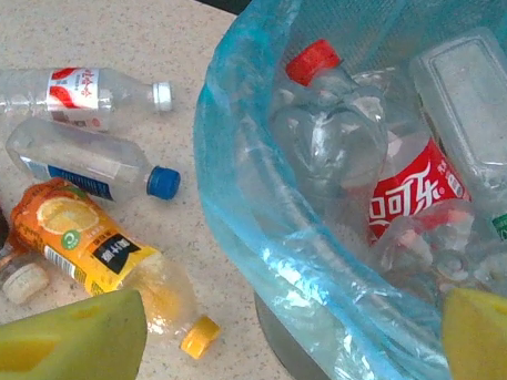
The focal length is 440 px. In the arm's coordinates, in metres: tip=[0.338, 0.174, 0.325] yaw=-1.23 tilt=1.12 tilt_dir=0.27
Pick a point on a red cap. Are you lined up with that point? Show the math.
Red cap: pixel (318, 58)
Spot straight below the gripper: below the image
Gap right in the image ≈ 0.024 m
Gap up in the image ≈ 0.154 m
Image right, in the arm's axes = (cos(yaw), sin(yaw)) = (cos(-1.23), sin(-1.23)) = (0.334, -0.942)
Image up, in the arm's axes = (-sin(yaw), cos(yaw)) = (0.942, 0.334)
Move = gap right * image right + gap up * image up = 0.024 * (0.334, -0.942) + 0.154 * (0.942, 0.334) = (0.153, 0.029) m
Goal = tip + move = (0.338, 0.174) + (0.153, 0.029) = (0.491, 0.203) m
Distance to move = sqrt(0.153^2 + 0.029^2) = 0.156 m
Lined up (within 0.02 m)? 0.156 >= 0.02, so no
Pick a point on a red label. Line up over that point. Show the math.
Red label: pixel (429, 182)
Spot straight below the gripper: below the image
Gap right in the image ≈ 0.090 m
Gap up in the image ≈ 0.102 m
Image right, in the arm's axes = (cos(yaw), sin(yaw)) = (cos(-1.23), sin(-1.23)) = (0.334, -0.942)
Image up, in the arm's axes = (-sin(yaw), cos(yaw)) = (0.942, 0.334)
Move = gap right * image right + gap up * image up = 0.090 * (0.334, -0.942) + 0.102 * (0.942, 0.334) = (0.126, -0.051) m
Goal = tip + move = (0.338, 0.174) + (0.126, -0.051) = (0.464, 0.123) m
Distance to move = sqrt(0.126^2 + (-0.051)^2) = 0.136 m
Lined up to begin with (within 0.02 m)? 0.136 >= 0.02, so no
